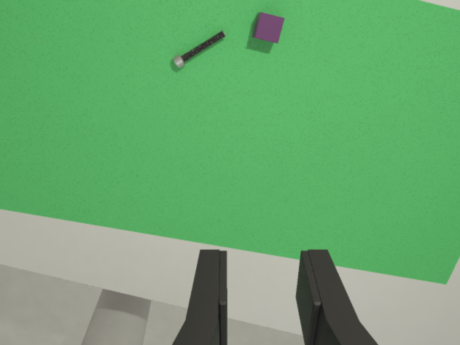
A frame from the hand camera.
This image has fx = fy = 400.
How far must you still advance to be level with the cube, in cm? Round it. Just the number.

28

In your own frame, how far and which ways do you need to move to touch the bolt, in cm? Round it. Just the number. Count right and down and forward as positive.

(-4, 0, 29)

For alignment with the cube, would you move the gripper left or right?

right

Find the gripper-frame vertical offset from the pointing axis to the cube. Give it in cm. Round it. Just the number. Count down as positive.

-2

